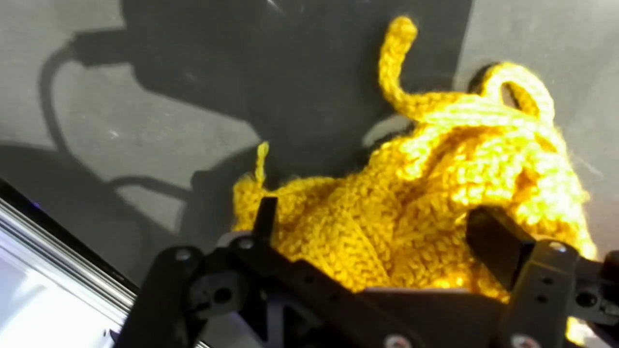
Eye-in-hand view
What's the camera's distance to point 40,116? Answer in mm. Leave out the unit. 181
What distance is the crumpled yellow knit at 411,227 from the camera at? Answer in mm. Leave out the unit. 161
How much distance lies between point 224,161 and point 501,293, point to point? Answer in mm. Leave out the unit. 146
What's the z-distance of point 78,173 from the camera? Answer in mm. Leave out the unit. 199
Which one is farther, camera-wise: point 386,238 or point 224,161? point 224,161
